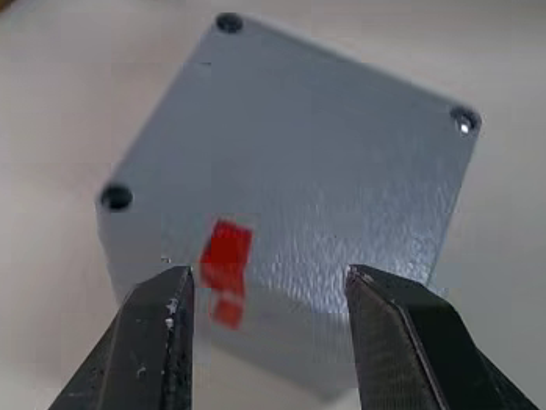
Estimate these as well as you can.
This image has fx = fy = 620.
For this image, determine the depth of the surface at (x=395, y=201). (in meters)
That's 0.150m.

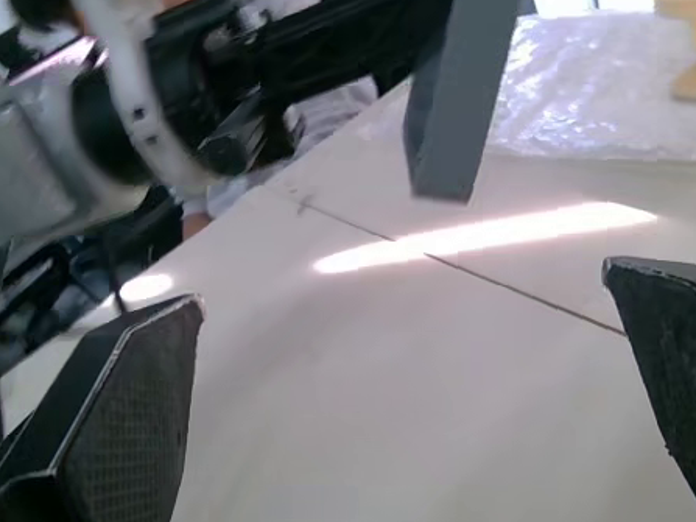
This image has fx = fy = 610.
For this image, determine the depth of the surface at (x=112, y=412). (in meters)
That's 0.070m.

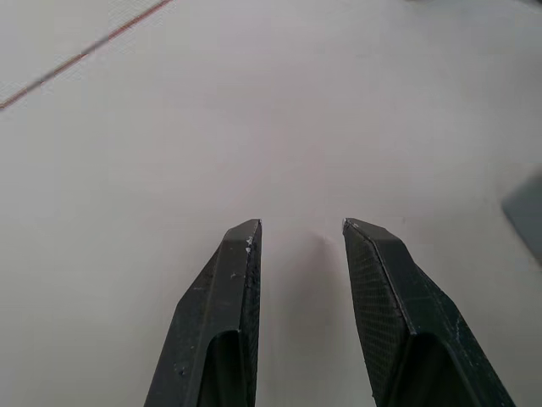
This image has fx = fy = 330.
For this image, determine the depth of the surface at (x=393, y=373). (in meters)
That's 0.062m.

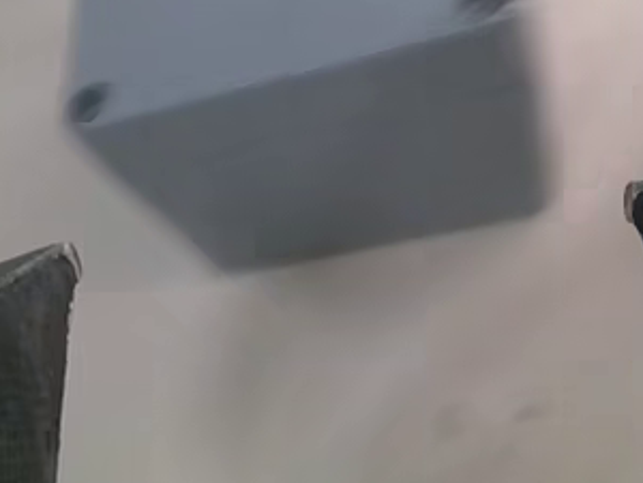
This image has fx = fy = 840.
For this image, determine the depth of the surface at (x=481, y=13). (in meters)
That's 0.114m.

